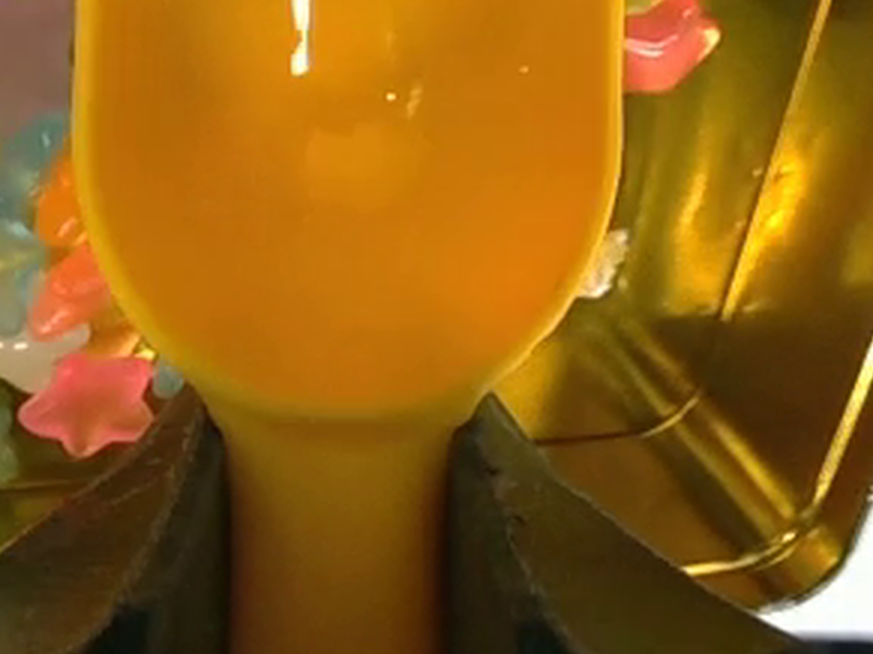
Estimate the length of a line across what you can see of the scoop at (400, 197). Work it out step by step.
Physical size: about 5.3 cm
Edge pixels: (78, 188), (606, 204)
Apparent size = sqrt((606 - 78)^2 + (204 - 188)^2) = 528 px
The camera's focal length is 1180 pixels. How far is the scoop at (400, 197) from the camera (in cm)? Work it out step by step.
Distance from the camera = focal length * physical size / apparent size = 1180 * 5.3 / 528 = 11.8 cm
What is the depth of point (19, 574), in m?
0.081
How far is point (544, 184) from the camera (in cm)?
11.9
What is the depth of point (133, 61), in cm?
11.5
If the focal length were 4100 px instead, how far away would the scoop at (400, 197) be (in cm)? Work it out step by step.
Distance from the camera = focal length * physical size / apparent size = 4100 * 5.3 / 528 = 41.2 cm
